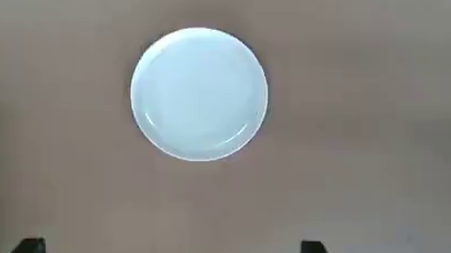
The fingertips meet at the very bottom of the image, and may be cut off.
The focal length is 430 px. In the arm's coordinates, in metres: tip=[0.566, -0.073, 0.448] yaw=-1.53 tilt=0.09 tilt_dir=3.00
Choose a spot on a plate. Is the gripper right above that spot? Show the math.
Plate: pixel (198, 87)
Going straight down, the gripper lands at: (203, 76)
Error right in the picture ≈ -0.007 m
Error up in the picture ≈ -0.016 m
Picture right, in the arm's axes = (cos(yaw), sin(yaw)) = (cos(-1.53), sin(-1.53)) = (0.041, -0.999)
Picture up, in the arm's axes = (-sin(yaw), cos(yaw)) = (0.999, 0.041)
Move = error right · picture right + error up · picture up = -0.007 · (0.041, -0.999) + (-0.016) · (0.999, 0.041) = (-0.016, 0.006) m
New position = tip + move = (0.566, -0.073) + (-0.016, 0.006) = (0.550, -0.067) m
Length of the move = √((-0.016)² + 0.006²) = 0.017 m
Lined up (within 0.02 m)? 0.017 < 0.02, so yes
